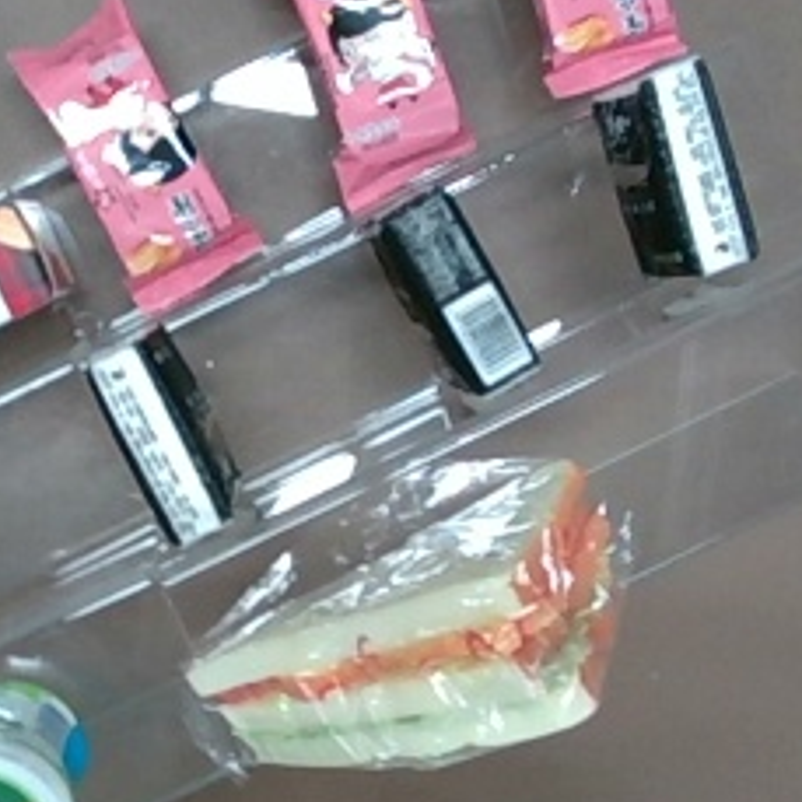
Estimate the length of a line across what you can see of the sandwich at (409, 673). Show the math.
Real span ~ 14.2 cm
Endpoints: (253, 759), (619, 560)
Span in the image = sqrt((619 - 253)**2 + (759 - 560)**2) = 417 px
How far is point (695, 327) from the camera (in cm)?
61.7
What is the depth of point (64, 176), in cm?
61.5
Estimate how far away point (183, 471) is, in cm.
48.7
